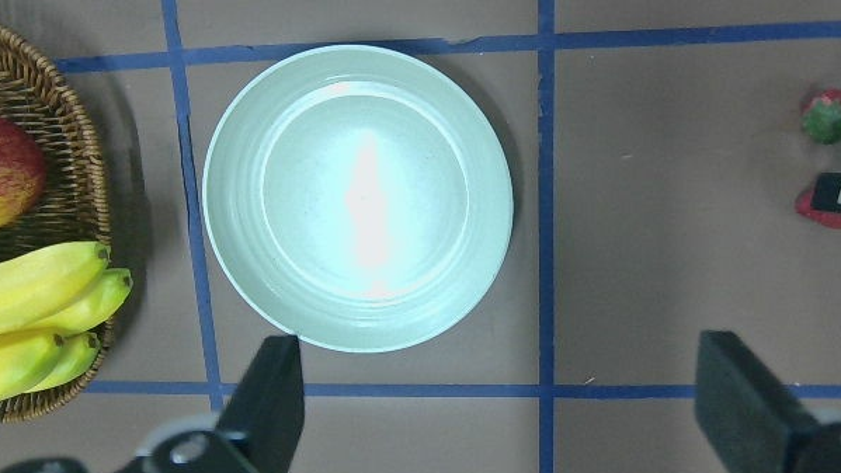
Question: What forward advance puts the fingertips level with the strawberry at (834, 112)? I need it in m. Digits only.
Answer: 0.233

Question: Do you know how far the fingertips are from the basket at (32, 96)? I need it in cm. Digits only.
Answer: 41.0

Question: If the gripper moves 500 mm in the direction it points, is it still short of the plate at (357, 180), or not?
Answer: nope

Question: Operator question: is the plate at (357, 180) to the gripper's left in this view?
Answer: yep

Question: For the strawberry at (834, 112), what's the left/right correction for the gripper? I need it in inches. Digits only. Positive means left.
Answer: -8.0

